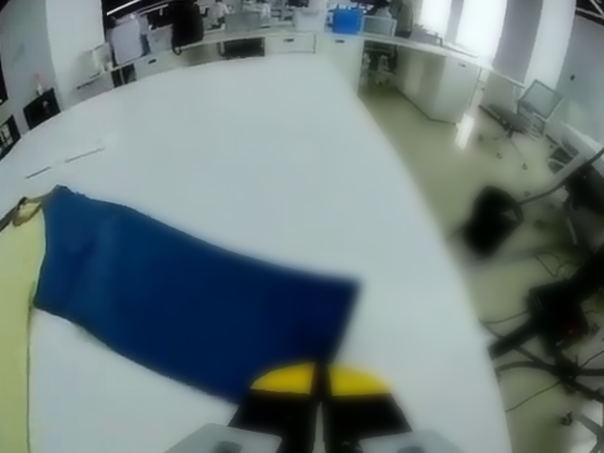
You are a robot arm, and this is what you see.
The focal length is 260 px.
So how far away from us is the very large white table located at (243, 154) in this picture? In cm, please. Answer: 30.2 centimetres.
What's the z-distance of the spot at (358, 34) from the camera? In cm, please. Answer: 190.6 centimetres.
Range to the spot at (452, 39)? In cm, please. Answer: 349.3 centimetres.
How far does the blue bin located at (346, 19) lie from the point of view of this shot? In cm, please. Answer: 175.5 centimetres.
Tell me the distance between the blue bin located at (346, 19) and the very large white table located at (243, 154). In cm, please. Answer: 230.7 centimetres.
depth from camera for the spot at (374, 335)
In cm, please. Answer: 15.3 centimetres.
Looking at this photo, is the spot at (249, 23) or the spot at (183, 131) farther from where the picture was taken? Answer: The spot at (249, 23).
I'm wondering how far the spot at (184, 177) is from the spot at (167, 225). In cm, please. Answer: 8.1 centimetres.
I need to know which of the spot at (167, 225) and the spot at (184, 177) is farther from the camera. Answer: The spot at (184, 177).
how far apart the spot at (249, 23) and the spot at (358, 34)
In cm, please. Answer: 150.3 centimetres.
